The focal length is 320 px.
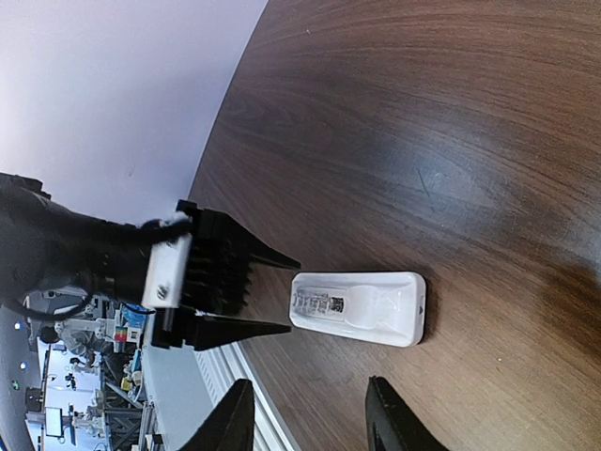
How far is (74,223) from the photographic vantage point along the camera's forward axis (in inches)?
6.22

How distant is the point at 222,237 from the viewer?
8.32 inches

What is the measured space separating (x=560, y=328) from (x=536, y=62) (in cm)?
16.2

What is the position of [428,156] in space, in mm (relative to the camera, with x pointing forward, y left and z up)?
(215, -89, 48)

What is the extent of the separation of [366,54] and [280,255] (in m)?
0.220

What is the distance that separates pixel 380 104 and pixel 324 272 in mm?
157

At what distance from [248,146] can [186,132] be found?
11.58 inches

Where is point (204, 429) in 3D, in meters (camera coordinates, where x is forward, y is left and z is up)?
(0.062, 0.024, -0.049)

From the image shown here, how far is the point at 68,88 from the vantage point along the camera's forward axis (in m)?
0.511

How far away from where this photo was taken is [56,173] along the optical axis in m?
0.572

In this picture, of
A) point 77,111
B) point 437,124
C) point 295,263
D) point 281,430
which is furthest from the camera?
point 77,111

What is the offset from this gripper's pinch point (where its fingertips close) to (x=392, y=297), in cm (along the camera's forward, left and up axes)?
(10.4, -5.4, 0.7)

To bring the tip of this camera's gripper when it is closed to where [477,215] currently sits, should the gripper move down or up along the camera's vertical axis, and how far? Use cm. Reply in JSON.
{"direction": "up", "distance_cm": 5.9}

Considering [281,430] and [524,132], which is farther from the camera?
[281,430]

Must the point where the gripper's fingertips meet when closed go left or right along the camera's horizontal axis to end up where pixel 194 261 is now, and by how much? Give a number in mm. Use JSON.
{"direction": "left", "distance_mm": 75}

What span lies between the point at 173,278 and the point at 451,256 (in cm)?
17.8

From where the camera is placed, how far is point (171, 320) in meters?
0.192

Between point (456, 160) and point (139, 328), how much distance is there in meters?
1.049

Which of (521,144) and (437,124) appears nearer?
(521,144)

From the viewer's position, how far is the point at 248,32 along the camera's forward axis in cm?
63.3

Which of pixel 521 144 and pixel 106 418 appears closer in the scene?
pixel 521 144

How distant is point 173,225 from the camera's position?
203 millimetres

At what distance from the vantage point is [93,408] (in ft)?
7.919

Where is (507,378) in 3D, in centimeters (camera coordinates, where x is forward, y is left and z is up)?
(13.9, -11.3, -8.6)

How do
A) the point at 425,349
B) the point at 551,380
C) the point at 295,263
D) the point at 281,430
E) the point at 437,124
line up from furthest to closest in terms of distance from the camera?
the point at 281,430 > the point at 295,263 > the point at 437,124 > the point at 425,349 > the point at 551,380

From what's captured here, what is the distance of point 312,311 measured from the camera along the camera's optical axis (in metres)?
0.254

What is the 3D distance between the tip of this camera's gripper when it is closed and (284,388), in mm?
232
